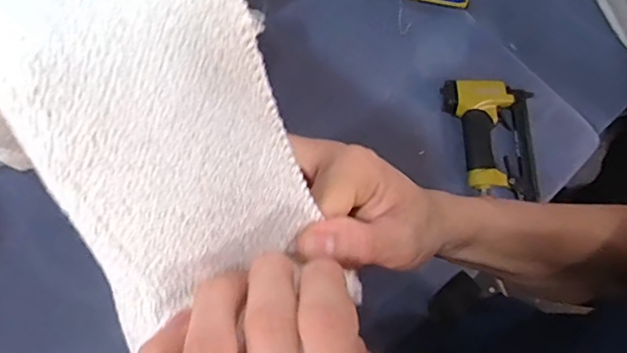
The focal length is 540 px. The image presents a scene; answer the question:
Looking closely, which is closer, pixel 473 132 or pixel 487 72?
pixel 473 132

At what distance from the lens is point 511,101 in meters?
0.830

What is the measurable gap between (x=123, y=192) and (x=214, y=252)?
0.051 metres

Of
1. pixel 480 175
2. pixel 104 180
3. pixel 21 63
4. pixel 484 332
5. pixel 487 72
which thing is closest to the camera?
pixel 21 63

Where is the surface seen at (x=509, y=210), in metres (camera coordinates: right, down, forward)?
(0.138, 0.024, 0.377)

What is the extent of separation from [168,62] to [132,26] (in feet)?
0.052

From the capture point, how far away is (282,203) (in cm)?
24.3

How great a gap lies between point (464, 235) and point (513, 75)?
62.6cm

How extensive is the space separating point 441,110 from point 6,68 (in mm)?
775

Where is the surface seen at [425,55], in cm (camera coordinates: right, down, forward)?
(18.7, -20.3, 89.4)

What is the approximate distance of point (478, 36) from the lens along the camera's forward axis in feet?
2.956

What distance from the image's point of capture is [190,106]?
0.634 feet

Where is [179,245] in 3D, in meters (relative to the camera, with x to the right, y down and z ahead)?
(-0.054, 0.028, 0.219)

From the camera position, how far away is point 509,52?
89.2cm

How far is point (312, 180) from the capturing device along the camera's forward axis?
0.290 meters

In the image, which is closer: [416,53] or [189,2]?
[189,2]

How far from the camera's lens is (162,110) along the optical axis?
0.188 meters

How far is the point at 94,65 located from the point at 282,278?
4.12 inches

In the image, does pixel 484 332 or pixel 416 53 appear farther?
pixel 416 53

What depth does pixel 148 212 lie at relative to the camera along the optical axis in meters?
0.205

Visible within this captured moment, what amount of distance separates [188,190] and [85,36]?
6.6 cm

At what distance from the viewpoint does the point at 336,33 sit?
2.959 feet

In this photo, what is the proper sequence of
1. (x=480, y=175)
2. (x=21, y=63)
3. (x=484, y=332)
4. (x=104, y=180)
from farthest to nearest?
(x=480, y=175) > (x=484, y=332) > (x=104, y=180) > (x=21, y=63)
